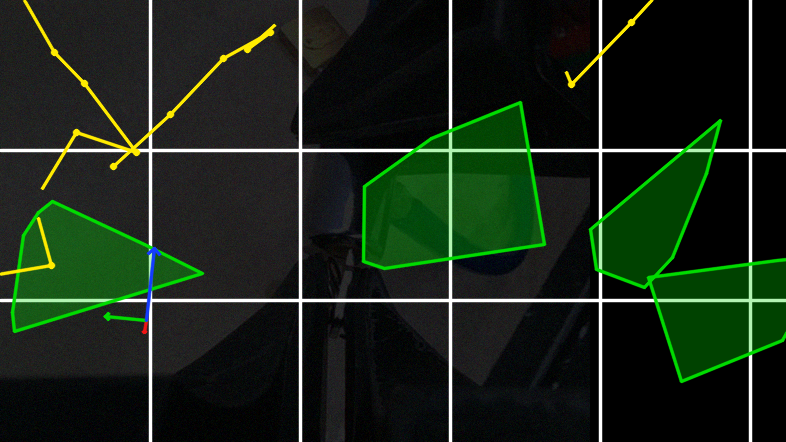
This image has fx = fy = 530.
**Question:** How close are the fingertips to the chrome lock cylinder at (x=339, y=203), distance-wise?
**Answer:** approximately 2.2 cm

